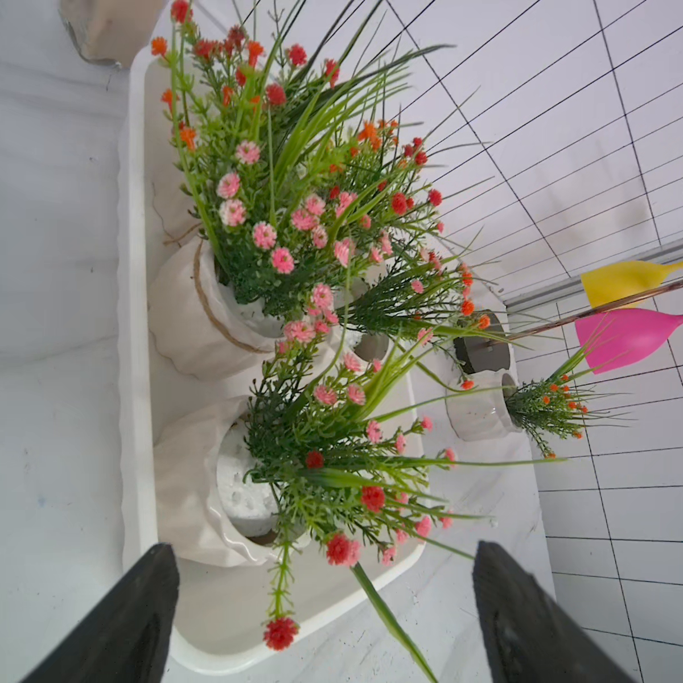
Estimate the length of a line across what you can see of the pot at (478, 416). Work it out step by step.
Real size ≈ 7.5 cm
Opposite edges: (447, 410), (505, 402)
Size in pixels = √((505 - 447)² + (410 - 402)²) = 59 px
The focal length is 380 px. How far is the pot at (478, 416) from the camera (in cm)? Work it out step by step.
Depth = focal length × real size / size in pixels = 380 × 7.5 / 59 = 48.3 cm
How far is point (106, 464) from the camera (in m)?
0.225
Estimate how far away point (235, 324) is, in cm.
21.6
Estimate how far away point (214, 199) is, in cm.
17.3
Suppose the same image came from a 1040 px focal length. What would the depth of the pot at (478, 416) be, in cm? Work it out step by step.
Depth = focal length × real size / size in pixels = 1040 × 7.5 / 59 = 132.2 cm
